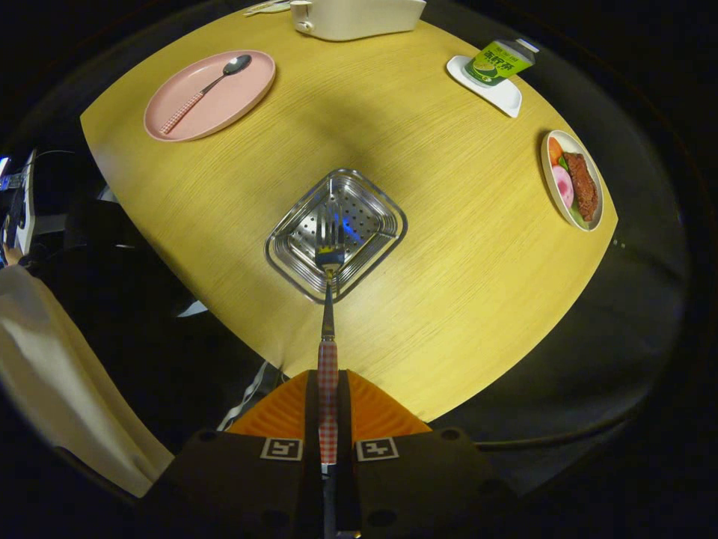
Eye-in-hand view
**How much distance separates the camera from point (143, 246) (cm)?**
approximately 24.6 cm

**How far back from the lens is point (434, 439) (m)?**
approximately 0.061 m

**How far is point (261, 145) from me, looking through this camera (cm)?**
approximately 24.1 cm

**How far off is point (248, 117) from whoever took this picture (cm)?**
approximately 22.8 cm

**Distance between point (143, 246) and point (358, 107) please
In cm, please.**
approximately 36.2 cm

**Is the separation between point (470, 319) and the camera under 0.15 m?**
no

